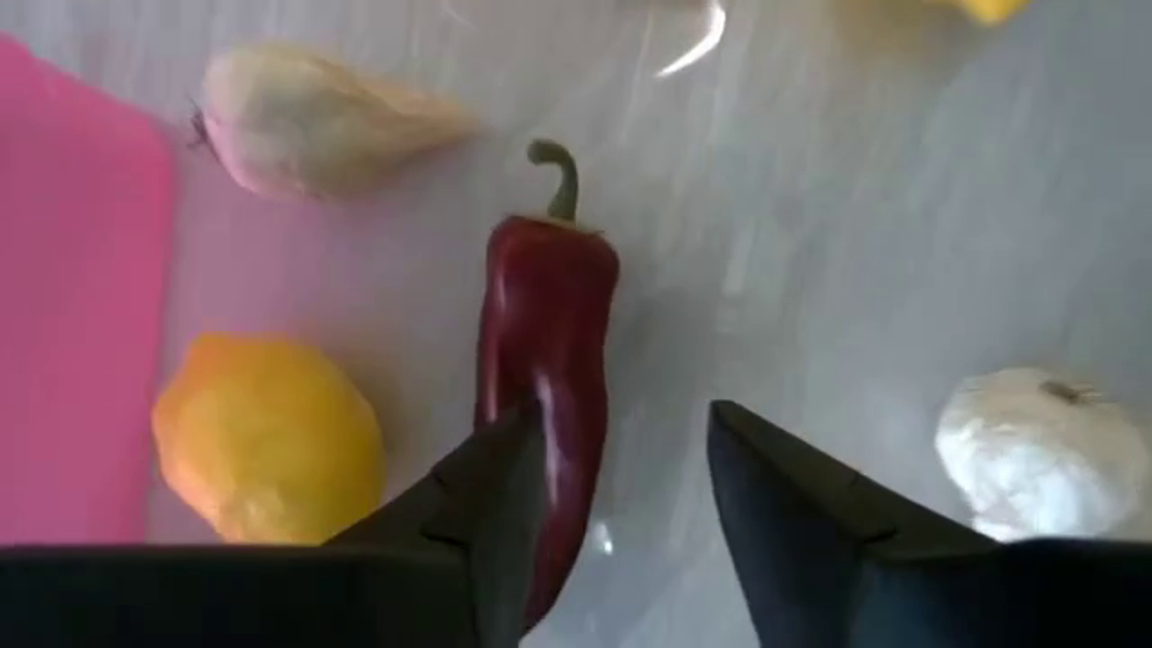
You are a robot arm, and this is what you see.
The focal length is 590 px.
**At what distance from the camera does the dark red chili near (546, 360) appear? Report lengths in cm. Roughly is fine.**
~14 centimetres

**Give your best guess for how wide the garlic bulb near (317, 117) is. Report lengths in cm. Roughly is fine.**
~3 centimetres

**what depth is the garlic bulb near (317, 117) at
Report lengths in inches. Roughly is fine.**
~5 inches

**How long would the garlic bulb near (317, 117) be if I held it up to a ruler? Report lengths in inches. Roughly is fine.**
~3 inches

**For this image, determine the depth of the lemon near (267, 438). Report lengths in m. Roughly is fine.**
~0.14 metres

